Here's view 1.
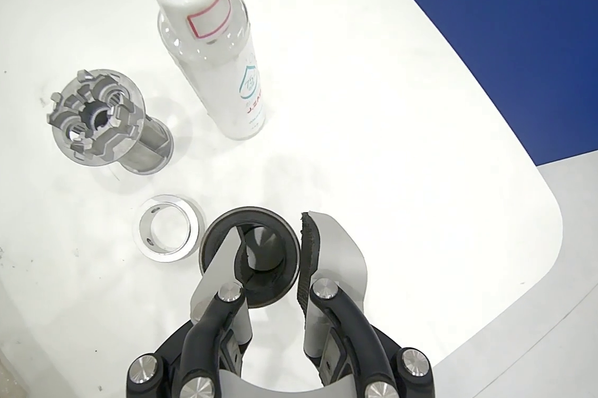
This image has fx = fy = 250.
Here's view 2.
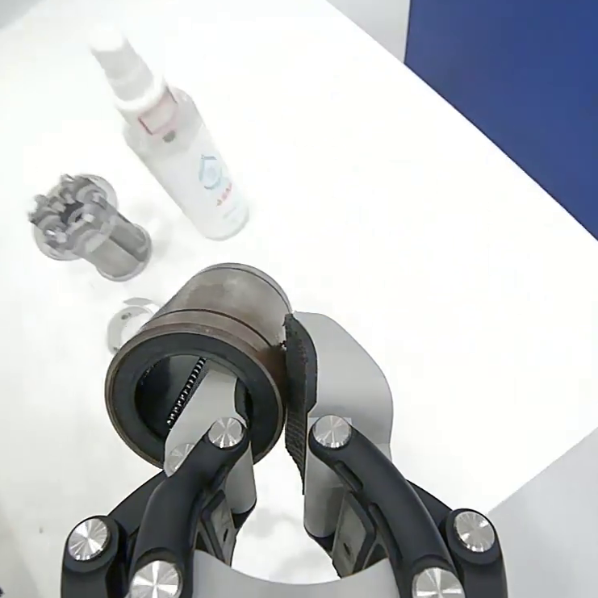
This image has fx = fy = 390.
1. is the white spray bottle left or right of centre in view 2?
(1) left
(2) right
(1) left
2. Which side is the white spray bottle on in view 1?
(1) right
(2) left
(2) left
